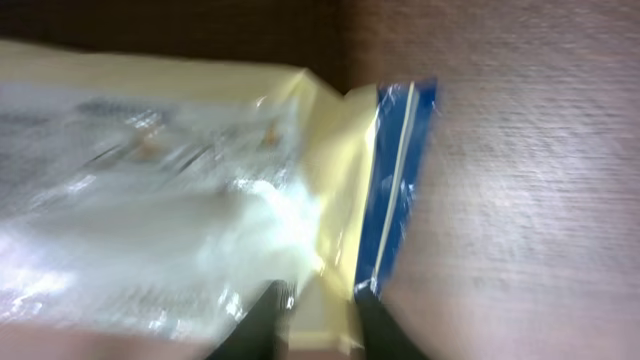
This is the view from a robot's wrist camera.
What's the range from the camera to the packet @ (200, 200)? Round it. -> 11 centimetres
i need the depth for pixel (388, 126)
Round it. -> 10 centimetres
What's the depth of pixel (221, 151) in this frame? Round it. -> 10 centimetres
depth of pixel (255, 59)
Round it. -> 10 centimetres
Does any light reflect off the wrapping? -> Yes, there are bright glints on it.
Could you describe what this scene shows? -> A shiny, pale yellow and whitish package with a blue strip at one end lies on a brownish surface. Dark gripper tips are visible at the bottom edge, close to the package. The picture is blurry, and light glints off the wrapping.
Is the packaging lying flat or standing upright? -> Lying flat
